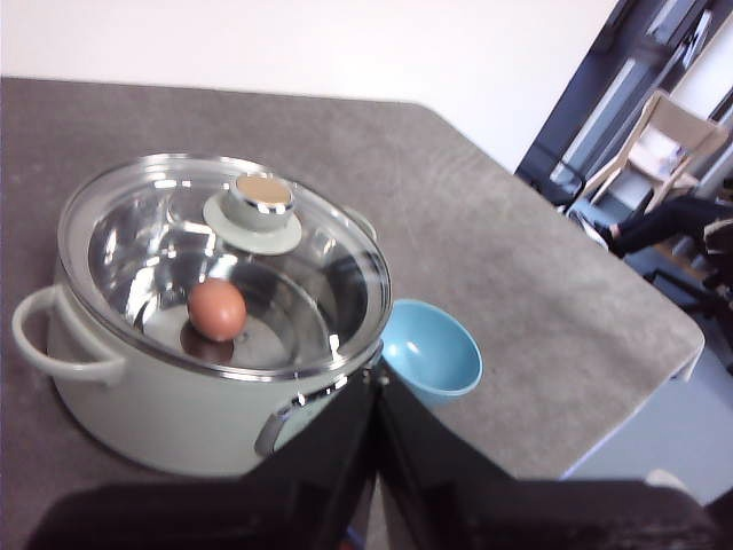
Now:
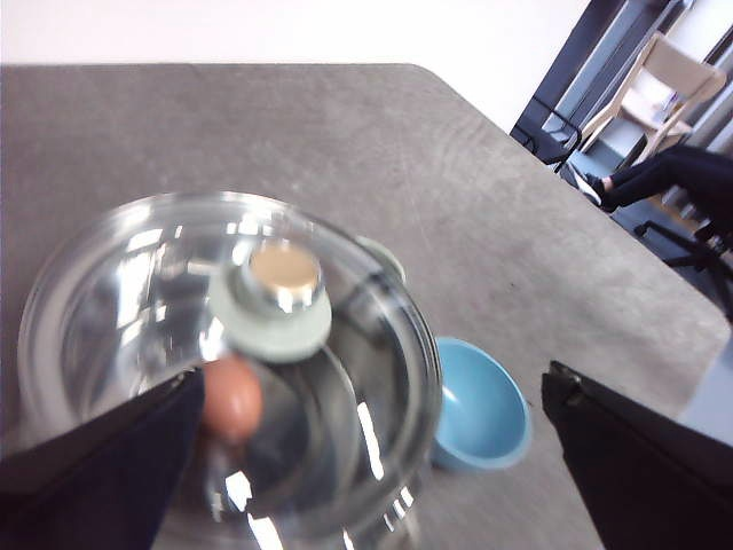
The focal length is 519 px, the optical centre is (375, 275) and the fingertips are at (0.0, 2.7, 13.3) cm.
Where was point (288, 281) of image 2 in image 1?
[266, 199]
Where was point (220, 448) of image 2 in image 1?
[210, 346]
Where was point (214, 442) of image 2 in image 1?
[206, 341]
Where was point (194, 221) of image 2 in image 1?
[200, 176]
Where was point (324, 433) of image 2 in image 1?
[296, 349]
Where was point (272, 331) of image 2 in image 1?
[252, 235]
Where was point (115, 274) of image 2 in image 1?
[136, 208]
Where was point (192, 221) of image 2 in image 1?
[199, 176]
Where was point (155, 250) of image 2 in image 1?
[169, 196]
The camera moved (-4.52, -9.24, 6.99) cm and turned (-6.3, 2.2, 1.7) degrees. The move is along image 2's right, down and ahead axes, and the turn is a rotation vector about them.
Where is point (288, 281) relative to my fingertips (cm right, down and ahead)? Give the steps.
Same point in image 1: (266, 199)
Lens distortion: small
Corrected for the turn = (266, 199) rotated by (6.3, -2.2, -1.7) degrees = (239, 142)
Disparity in y = 142 - 281 = -139 px
Pixels from centre = 142 - 275 = -133 px
Depth = (focal length · move down - pixels from centre · move ahead) / disparity = (519 · (-9.24) - (-133) · 6.99) / (-139) = (-4795.56 - (-929.67)) / (-139) = -3865.89 / (-139) = 27.8 cm
Right of the camera = (x - centre x) · depth / focal length = (288 - 375) · 27.8 / 519 = -4.7 cm
Down from the camera = (y - centre y) · depth / focal length = (281 - 275) · 27.8 / 519 = 0.3 cm
From the fingertips = (right, down, depth) - fingertips = (-4.7, 0.3, 27.8) - (0.0, 2.7, 13.3) = (-4.7, -2.4, 14.5) cm
If I closed now, would that point be between the fingertips? no
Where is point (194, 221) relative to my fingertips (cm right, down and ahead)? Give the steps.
Same point in image 1: (200, 176)
Lens distortion: small
Corrected for the turn = (200, 176) rotated by (6.3, -2.2, -1.7) degrees = (168, 119)
Disparity in y = 119 - 221 = -102 px
Pixels from centre = 119 - 275 = -156 px
Depth = (focal length · move down - pixels from centre · move ahead) / disparity = (519 · (-9.24) - (-156) · 6.99) / (-102) = (-4795.56 - (-1090.44)) / (-102) = -3705.12 / (-102) = 36.3 cm
Right of the camera = (x - centre x) · depth / focal length = (194 - 375) · 36.3 / 519 = -12.7 cm
Down from the camera = (y - centre y) · depth / focal length = (221 - 275) · 36.3 / 519 = -3.8 cm
From the fingertips = (right, down, depth) - fingertips = (-12.7, -3.8, 36.3) - (0.0, 2.7, 13.3) = (-12.7, -6.5, 23.0) cm
If I closed now, would that point be between the fingertips? no
